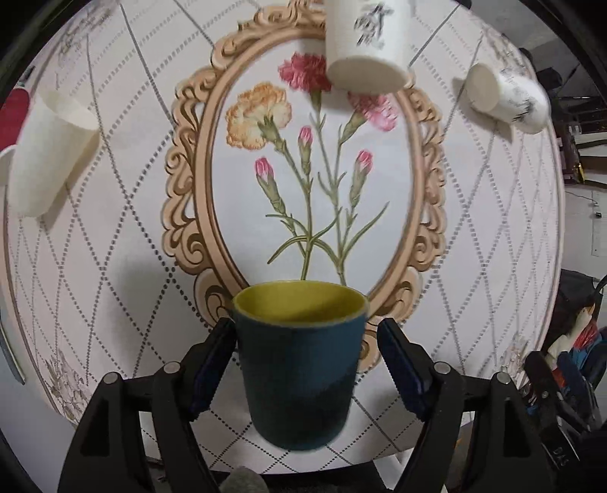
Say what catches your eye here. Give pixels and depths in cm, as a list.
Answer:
- table [113,265]: 14.4 cm
- cup [298,364]: 8.2 cm

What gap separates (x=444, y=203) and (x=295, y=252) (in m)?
0.135

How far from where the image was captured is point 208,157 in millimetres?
144

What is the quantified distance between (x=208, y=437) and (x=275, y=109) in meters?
0.313

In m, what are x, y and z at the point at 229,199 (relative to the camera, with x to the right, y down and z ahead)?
(-0.052, -0.040, 0.151)

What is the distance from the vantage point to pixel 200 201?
14.8cm

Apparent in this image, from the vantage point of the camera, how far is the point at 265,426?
93 mm

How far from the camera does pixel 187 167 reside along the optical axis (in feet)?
0.468

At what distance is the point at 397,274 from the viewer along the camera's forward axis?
175 mm

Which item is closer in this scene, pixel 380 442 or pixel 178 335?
pixel 178 335

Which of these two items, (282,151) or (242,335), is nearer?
(242,335)

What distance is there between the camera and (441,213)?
173 mm

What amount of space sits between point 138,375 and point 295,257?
19.0 cm

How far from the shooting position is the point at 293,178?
0.506ft

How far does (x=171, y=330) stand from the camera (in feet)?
0.518

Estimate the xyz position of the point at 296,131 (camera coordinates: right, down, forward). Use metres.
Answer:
(-0.007, -0.089, 0.149)

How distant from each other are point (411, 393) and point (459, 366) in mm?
216
